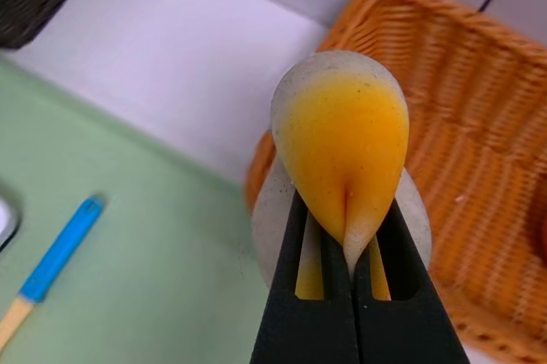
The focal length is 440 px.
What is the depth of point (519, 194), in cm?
34.1
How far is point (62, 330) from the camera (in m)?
0.29
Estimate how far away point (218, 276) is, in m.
0.31
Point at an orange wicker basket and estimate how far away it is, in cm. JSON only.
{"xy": [533, 129], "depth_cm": 32.5}
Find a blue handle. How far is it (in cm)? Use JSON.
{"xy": [36, 287], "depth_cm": 28.4}
